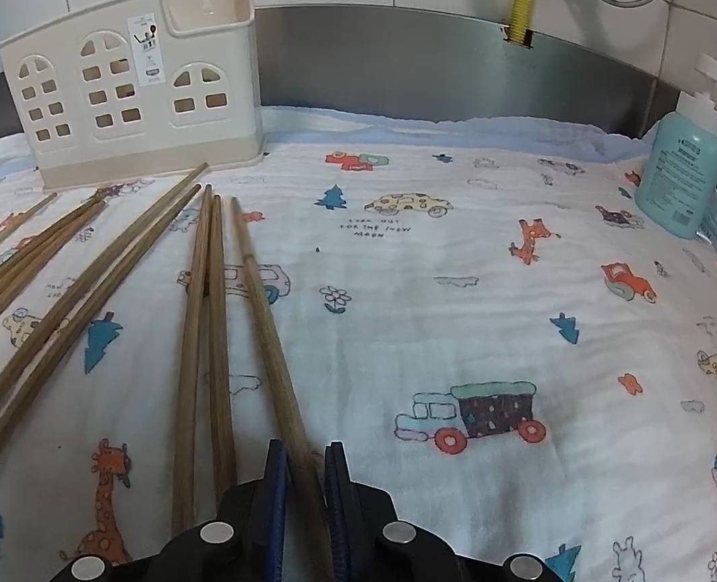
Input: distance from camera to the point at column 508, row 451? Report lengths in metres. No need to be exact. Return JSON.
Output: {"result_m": 0.13}
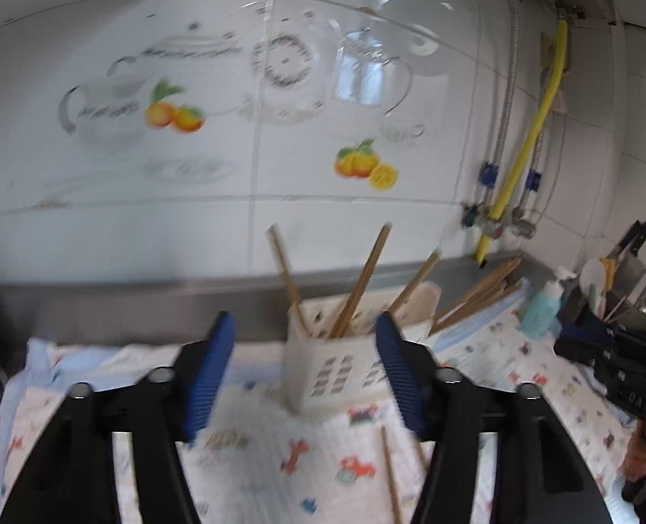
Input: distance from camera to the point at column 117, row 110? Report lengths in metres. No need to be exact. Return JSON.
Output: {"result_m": 0.22}
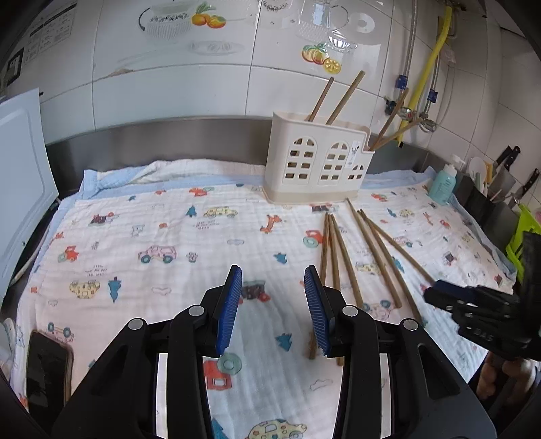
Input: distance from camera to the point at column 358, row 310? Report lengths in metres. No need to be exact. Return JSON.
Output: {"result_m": 0.08}
